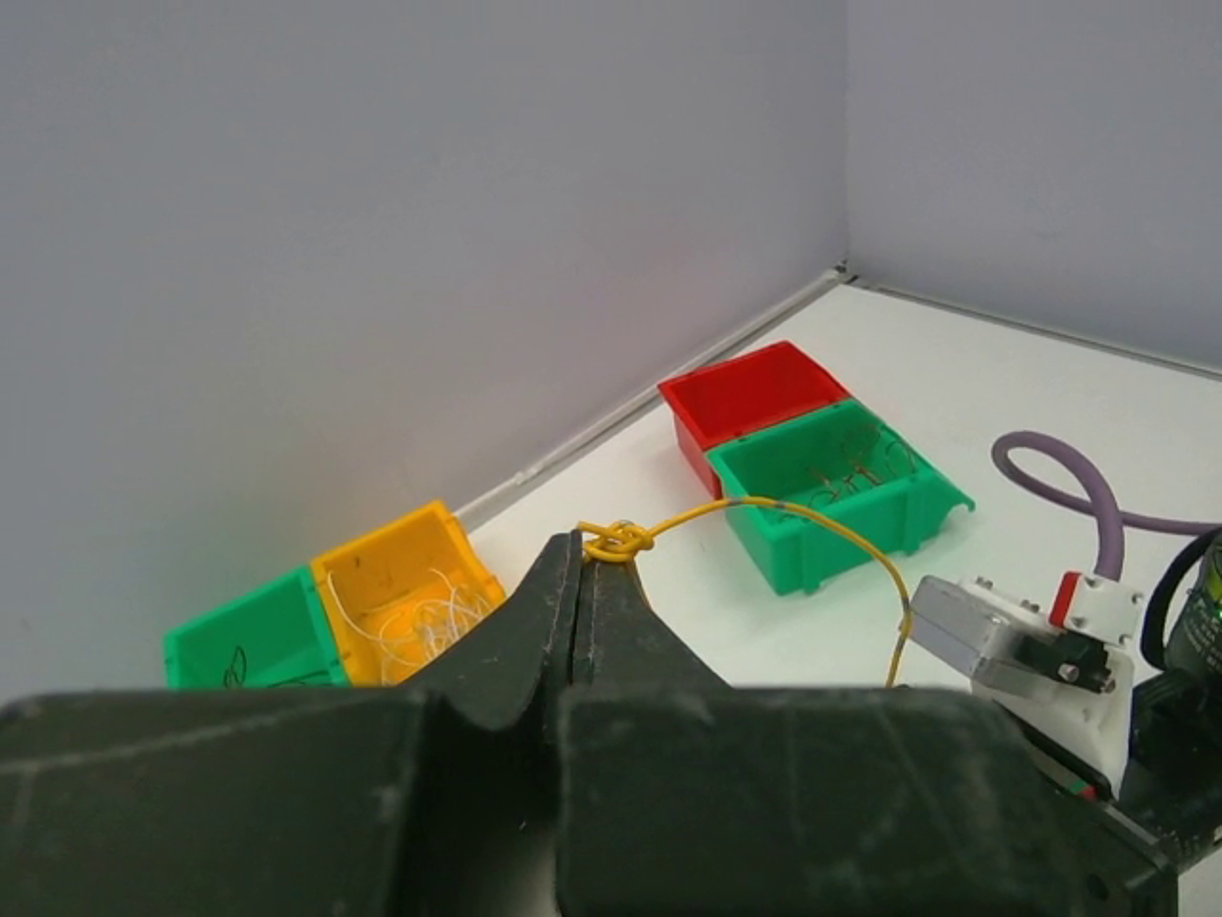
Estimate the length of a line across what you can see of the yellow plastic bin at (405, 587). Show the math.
True size ~ 11.8 cm
Edges: (333, 632), (479, 561)
Size in the image = sqrt((479 - 333)**2 + (632 - 561)**2) = 162 px
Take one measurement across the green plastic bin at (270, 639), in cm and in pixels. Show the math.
True size ~ 11.9 cm
Edges: (169, 679), (326, 624)
Size in the image = sqrt((326 - 169)**2 + (679 - 624)**2) = 166 px
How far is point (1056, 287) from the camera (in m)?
0.821
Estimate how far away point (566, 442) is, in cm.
82.2
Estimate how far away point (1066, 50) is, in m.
0.699
